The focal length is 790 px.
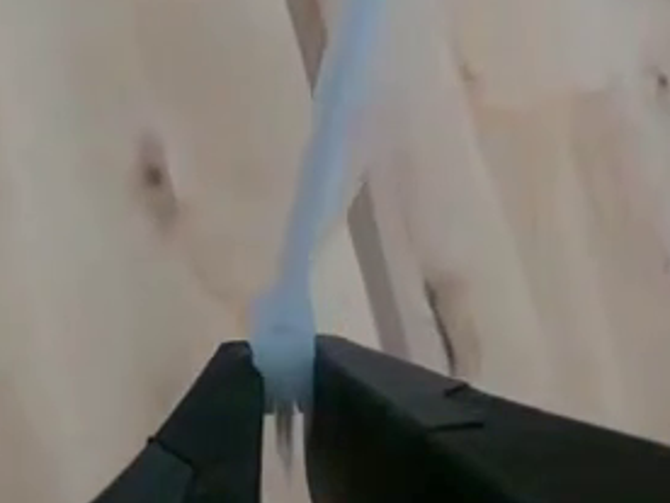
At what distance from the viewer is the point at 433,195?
9.20 inches

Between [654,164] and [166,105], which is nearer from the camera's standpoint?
[166,105]

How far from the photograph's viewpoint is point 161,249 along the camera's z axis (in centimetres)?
21.8

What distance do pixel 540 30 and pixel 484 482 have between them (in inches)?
8.39

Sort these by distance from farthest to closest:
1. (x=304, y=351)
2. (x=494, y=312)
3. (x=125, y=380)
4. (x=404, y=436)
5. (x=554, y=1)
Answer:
1. (x=554, y=1)
2. (x=494, y=312)
3. (x=125, y=380)
4. (x=304, y=351)
5. (x=404, y=436)

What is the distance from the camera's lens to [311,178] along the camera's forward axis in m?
0.23

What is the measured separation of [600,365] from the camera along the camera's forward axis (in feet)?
0.76

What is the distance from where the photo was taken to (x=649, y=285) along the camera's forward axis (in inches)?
9.42

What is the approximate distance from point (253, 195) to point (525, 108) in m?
0.09

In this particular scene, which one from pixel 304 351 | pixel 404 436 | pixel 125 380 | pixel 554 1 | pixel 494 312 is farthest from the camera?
pixel 554 1

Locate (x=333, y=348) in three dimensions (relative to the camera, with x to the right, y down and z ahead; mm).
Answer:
(-1, 12, 98)

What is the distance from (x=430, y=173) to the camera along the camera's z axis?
23.5 cm

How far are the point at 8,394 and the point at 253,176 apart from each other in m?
0.09

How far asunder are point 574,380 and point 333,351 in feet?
0.49

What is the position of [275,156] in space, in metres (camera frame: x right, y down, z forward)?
(-0.018, -0.027, 0.228)

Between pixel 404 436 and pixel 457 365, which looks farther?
pixel 457 365

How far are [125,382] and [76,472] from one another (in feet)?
0.09

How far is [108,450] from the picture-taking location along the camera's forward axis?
8.11 inches

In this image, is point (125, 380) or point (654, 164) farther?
point (654, 164)

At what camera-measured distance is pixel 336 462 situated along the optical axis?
0.07 m

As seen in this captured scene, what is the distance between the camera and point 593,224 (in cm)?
24.0

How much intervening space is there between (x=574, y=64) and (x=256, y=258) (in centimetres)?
11.2

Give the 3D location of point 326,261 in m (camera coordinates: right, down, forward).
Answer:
(-0.003, 0.003, 0.225)
